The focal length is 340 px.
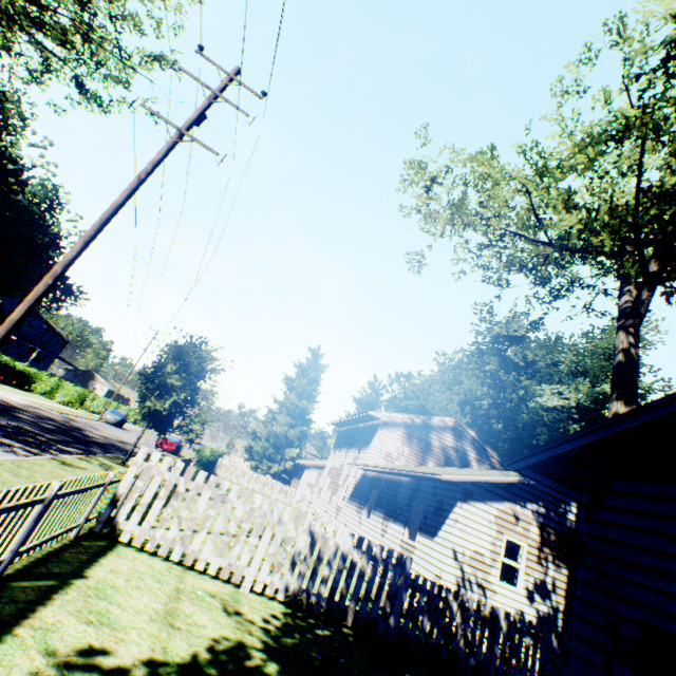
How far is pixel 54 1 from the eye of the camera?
49.8 ft

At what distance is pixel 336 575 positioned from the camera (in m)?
8.32

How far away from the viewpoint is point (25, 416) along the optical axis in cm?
1900

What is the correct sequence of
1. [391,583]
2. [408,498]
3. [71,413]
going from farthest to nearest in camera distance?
1. [71,413]
2. [408,498]
3. [391,583]

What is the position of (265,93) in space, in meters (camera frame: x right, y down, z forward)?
(-2.09, -7.07, 9.77)

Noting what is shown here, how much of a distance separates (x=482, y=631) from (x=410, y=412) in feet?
102

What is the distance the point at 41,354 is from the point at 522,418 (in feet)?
244

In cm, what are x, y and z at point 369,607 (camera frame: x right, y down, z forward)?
(97, 841, 1054)

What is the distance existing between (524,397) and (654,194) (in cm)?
2334

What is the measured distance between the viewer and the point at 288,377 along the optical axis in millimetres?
61656

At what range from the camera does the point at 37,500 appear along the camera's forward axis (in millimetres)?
4676

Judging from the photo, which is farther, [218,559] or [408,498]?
[408,498]

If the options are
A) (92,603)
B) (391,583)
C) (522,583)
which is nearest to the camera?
(92,603)

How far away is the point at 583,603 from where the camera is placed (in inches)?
201

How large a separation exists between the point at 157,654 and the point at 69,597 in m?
1.60

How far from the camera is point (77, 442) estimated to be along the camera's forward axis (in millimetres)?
18078

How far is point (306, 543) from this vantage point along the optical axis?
55.6 ft

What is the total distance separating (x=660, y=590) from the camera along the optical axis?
4.39 m

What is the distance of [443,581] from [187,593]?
339 inches

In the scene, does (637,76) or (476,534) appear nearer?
(637,76)

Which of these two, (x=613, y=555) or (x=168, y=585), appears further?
(x=168, y=585)

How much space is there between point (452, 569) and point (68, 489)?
1153cm

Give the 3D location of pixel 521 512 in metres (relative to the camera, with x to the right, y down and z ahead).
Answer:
(6.95, 6.63, 12.81)
